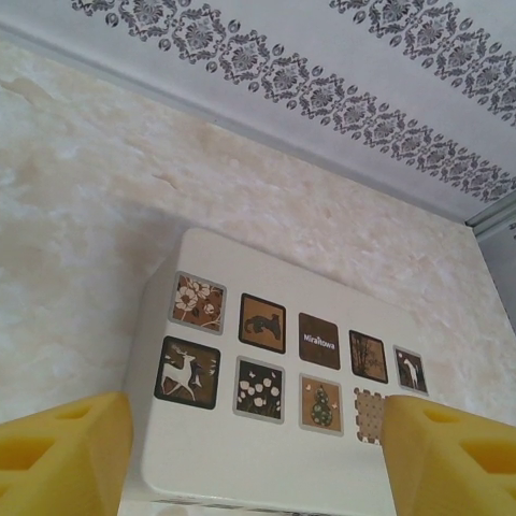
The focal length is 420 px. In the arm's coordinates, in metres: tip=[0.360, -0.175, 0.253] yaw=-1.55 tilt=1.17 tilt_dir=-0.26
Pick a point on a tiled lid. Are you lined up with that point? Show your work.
Tiled lid: at (272, 431)
Spot straight below the gripper: (42, 508)
Error right in the picture ≈ 0.110 m
Error up in the picture ≈ 0.043 m
Picture right, in the arm's axes = (cos(yaw), sin(yaw)) = (cos(-1.55), sin(-1.55)) = (0.021, -1.000)
Picture up, in the arm's axes = (-sin(yaw), cos(yaw)) = (1.000, 0.021)
Move = error right × picture right + error up × picture up = 0.110 × (0.021, -1.000) + 0.043 × (1.000, 0.021) = (0.045, -0.109) m
Goal = tip + move = (0.360, -0.175) + (0.045, -0.109) = (0.405, -0.284) m
Length of the move = √(0.045² + (-0.109)²) = 0.118 m
Lined up (within 0.02 m)? 0.118 ≥ 0.02, so no
